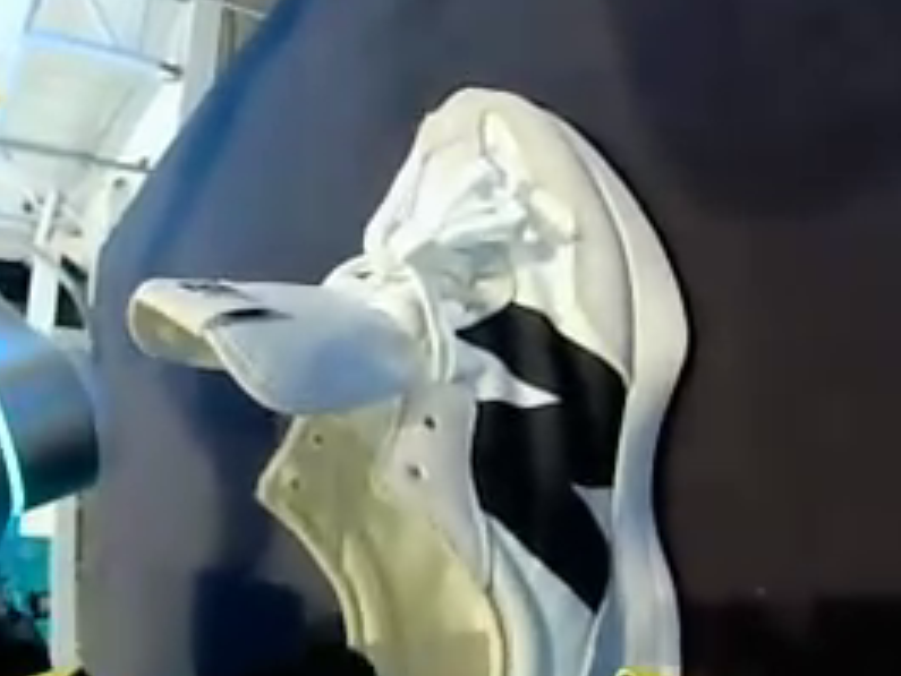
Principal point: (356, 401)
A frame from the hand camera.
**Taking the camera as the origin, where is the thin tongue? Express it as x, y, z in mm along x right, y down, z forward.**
(-11, -16, 188)

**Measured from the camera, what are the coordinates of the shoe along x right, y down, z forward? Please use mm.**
(38, -11, 218)

